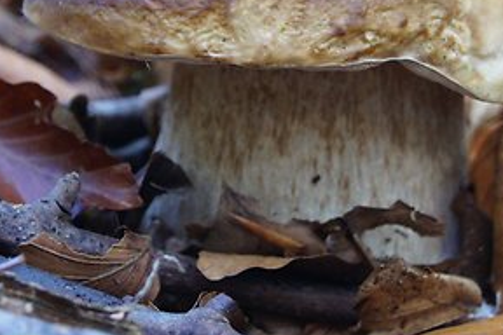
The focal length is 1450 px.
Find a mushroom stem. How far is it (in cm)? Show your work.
Position in the image: (316, 147)
Edge pixels: (163, 133), (463, 164)
Size in the image = sqrt((463 - 163)^2 + (164 - 133)^2) = 302 px
True size ≈ 6.9 cm
Depth = focal length * true size / size in the image = 1450 * 6.9 / 302 = 33.1 cm
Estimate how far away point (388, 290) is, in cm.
30.3
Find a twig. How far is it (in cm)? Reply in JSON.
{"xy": [48, 218], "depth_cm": 29.8}
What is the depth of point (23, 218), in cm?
29.5
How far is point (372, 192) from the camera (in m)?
0.33
